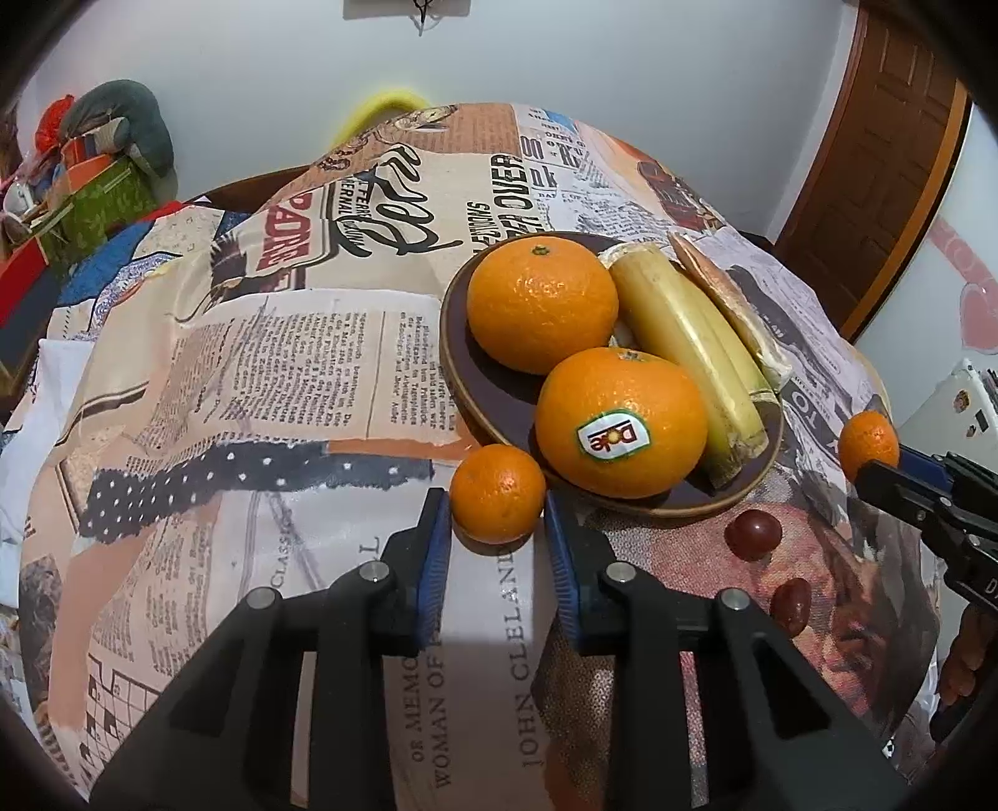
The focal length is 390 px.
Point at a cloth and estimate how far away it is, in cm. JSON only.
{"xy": [250, 375], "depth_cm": 14.9}
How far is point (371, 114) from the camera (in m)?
0.97
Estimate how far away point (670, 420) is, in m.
0.11
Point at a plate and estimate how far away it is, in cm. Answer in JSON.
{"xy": [474, 400], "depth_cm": 14.9}
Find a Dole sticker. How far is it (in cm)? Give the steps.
Position in the image: (621, 422)
Endpoints: (583, 450), (643, 423)
Size in pixels = sqrt((643 - 583)**2 + (450 - 423)**2) = 66 px
Actual size ~ 1.9 cm
Distance from the camera = focal length * actual size / size in pixels = 390 * 1.9 / 66 = 11.2 cm
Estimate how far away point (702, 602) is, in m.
0.07
